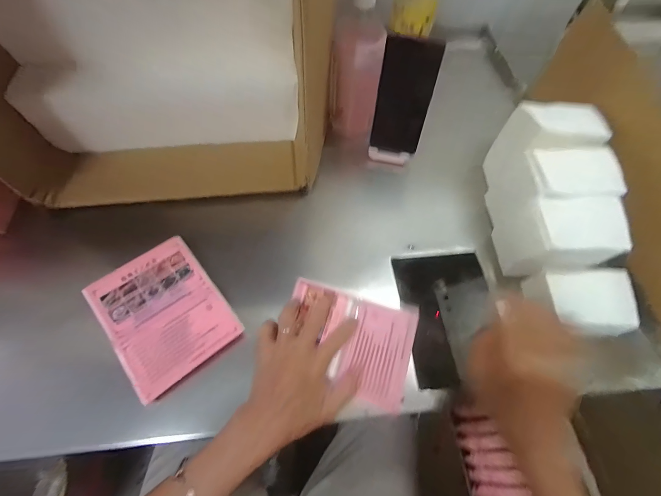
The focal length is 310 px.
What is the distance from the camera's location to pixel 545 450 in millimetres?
256

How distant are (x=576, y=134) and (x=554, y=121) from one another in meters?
0.033

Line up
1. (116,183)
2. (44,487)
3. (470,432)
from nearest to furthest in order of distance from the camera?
1. (470,432)
2. (116,183)
3. (44,487)

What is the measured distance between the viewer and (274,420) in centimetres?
30.9

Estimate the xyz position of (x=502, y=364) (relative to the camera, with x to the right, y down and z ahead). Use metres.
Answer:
(0.153, 0.103, 0.274)

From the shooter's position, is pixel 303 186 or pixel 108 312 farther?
pixel 303 186

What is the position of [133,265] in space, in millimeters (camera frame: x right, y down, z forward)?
(-252, 23, 396)

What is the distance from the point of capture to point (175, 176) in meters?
0.533

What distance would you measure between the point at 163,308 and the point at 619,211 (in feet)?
1.828

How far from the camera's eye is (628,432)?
20.54 inches

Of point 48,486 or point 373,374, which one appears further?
point 48,486

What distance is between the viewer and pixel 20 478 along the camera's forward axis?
708mm

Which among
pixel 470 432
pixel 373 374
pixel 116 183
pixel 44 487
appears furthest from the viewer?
pixel 44 487

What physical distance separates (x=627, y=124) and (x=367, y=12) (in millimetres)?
349

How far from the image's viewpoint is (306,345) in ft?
1.146

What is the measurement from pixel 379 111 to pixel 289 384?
39.8cm

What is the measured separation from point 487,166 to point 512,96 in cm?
20.2

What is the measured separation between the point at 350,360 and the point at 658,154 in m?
0.421

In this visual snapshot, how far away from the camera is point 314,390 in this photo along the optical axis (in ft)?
1.074

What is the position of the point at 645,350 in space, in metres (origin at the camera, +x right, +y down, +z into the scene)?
(0.387, 0.126, 0.380)

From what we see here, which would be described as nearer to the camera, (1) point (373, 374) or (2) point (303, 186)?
(1) point (373, 374)

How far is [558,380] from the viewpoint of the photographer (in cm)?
24.7

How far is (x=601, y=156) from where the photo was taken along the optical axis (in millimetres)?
384
